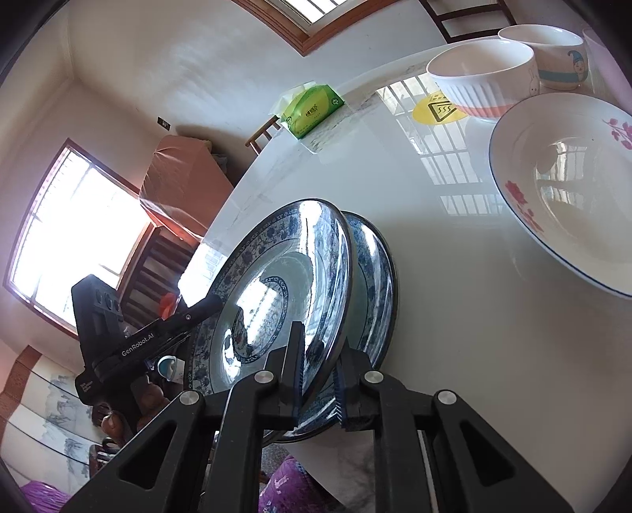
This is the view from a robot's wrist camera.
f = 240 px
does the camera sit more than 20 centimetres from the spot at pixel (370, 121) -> yes
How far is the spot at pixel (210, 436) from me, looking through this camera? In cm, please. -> About 6.2 centimetres.
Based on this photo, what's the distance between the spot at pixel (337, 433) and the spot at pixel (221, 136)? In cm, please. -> roughly 238.7 centimetres
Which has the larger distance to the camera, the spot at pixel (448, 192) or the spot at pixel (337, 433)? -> I'd go with the spot at pixel (448, 192).
